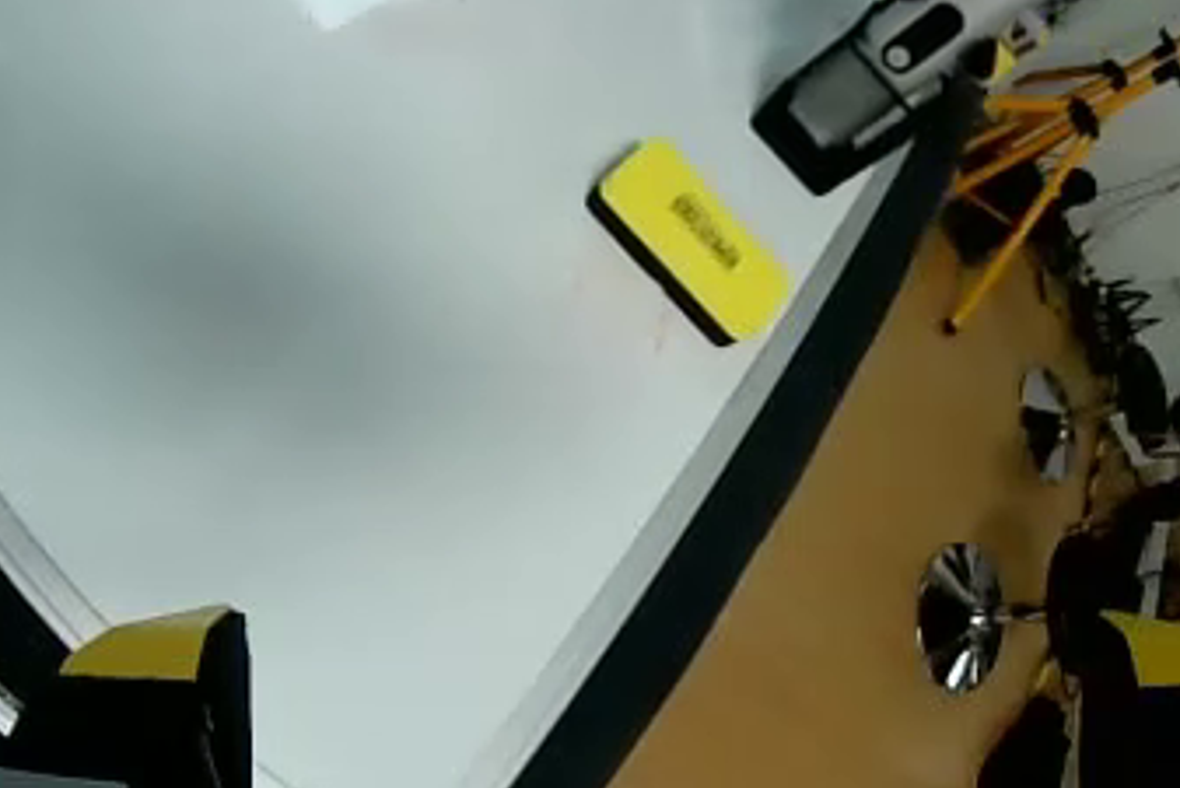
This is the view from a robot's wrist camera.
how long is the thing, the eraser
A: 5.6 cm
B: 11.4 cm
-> B
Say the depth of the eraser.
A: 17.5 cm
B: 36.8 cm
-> B
